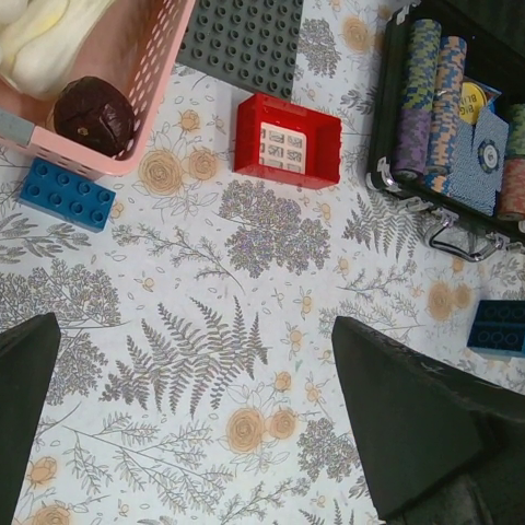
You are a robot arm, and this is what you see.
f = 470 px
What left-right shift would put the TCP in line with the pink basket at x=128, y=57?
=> Left by 5.7 cm.
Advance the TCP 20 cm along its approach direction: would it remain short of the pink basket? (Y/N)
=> Y.
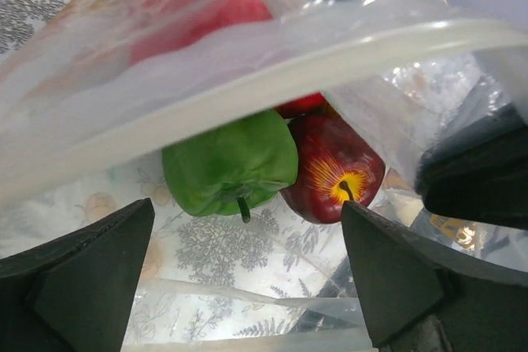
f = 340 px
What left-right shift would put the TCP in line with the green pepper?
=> Left by 0.9 cm.
